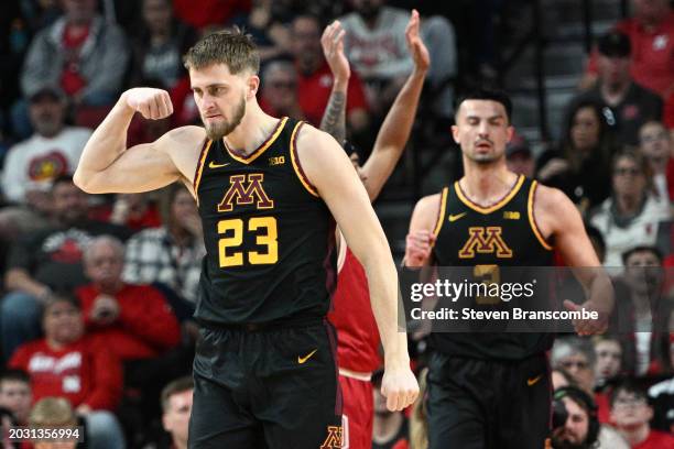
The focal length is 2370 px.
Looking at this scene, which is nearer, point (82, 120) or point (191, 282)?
point (191, 282)

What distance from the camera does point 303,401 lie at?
8.67m

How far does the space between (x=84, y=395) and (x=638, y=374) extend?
13.7ft

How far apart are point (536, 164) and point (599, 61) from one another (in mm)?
1117

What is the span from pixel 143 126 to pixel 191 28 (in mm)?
1766

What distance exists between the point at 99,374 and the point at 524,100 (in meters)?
5.95

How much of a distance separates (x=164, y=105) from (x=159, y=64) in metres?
12.1

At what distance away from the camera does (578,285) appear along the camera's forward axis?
11.8 metres

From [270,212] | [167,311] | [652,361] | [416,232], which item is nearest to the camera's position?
[270,212]

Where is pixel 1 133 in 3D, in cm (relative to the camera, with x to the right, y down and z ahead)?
(-302, -82, 2131)

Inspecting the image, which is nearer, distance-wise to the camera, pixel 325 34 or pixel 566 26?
pixel 325 34

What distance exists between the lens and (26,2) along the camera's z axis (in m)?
23.2

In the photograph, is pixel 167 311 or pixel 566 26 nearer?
pixel 167 311

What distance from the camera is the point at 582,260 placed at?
11594 millimetres

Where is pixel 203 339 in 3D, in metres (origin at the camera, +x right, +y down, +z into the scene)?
(-0.51, 0.44, 8.98)

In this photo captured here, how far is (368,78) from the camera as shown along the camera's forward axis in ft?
64.0

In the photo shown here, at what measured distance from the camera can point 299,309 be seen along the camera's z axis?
28.7ft

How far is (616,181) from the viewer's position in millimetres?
16804

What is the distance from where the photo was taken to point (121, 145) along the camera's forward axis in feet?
30.6

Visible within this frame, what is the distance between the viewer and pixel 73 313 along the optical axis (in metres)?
16.3

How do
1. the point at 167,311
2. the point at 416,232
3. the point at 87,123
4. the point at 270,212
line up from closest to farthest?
the point at 270,212, the point at 416,232, the point at 167,311, the point at 87,123

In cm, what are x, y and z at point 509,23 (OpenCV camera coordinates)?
(155, -180, 2125)

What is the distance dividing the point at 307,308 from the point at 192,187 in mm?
792
